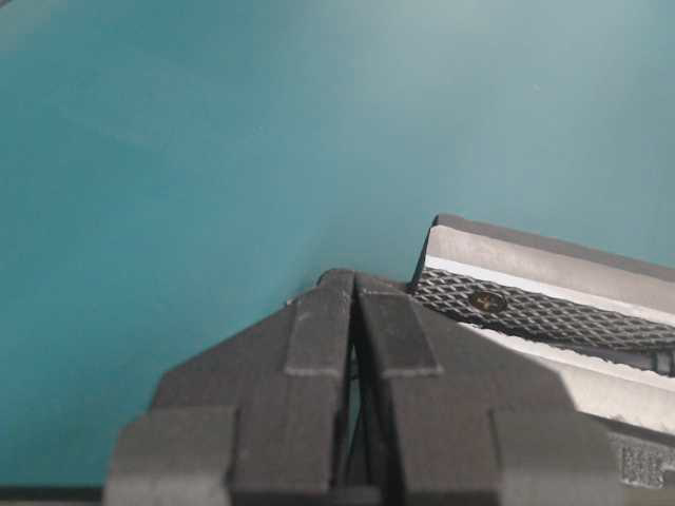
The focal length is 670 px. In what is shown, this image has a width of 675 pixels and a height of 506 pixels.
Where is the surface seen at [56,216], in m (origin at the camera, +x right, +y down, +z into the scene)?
(-0.104, -0.013, 0.259)

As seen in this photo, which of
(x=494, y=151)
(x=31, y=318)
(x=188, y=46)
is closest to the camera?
(x=31, y=318)

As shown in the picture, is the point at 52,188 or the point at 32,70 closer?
the point at 52,188

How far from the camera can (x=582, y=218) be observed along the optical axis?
290mm

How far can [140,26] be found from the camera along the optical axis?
0.342m

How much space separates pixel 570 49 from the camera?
1.215ft

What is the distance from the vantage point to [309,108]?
0.316m

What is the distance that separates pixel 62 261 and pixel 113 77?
10.9 cm

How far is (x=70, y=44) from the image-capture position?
0.327 meters

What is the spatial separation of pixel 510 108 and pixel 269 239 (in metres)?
0.149

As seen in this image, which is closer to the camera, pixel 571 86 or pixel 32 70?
pixel 32 70

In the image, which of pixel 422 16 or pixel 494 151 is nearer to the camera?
pixel 494 151

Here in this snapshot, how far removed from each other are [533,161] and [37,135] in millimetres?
220

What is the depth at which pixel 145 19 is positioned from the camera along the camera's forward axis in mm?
346

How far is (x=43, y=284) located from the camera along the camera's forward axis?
9.42 inches

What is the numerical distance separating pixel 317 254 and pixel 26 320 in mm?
107

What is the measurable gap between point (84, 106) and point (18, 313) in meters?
0.110

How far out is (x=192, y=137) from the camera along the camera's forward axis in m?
0.295

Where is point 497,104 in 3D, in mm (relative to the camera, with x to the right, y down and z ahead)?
(85, -72, 332)

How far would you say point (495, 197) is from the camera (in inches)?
11.49

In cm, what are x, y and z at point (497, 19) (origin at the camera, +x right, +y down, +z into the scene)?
(9.7, -13.1, 38.1)

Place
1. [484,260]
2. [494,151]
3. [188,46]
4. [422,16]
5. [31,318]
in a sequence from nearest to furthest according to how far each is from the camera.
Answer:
[484,260] < [31,318] < [494,151] < [188,46] < [422,16]

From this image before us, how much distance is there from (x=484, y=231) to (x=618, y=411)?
11.2 centimetres
